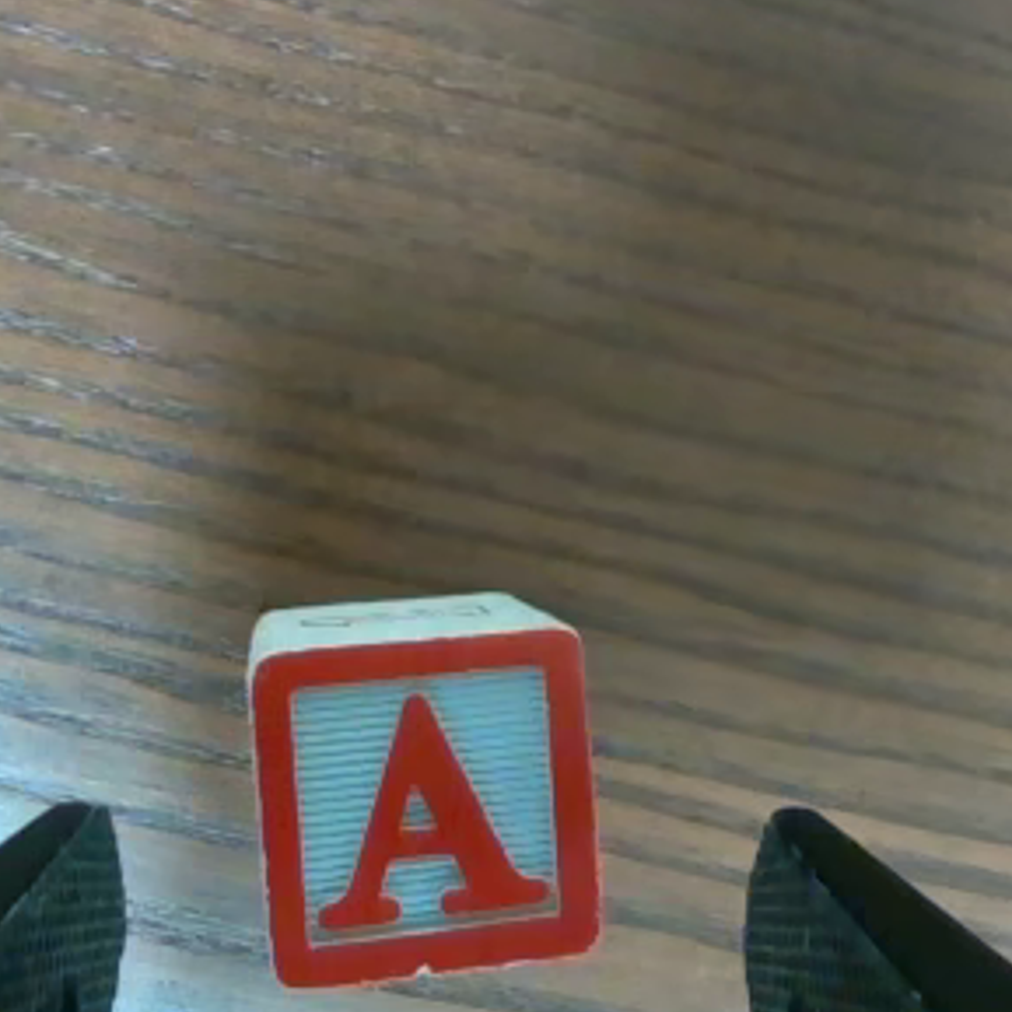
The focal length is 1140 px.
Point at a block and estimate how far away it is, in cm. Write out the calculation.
Pixel: (421, 691)
Opposite edges: (261, 801), (589, 775)
Apparent span = √((589 − 261)² + (801 − 775)²) = 329 px
Actual span ≈ 2.8 cm
Distance = focal length × actual span ÷ apparent span = 1140 × 2.8 ÷ 329 = 9.7 cm
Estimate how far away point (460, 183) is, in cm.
13.1
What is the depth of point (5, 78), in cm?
12.4
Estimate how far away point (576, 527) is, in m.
0.133
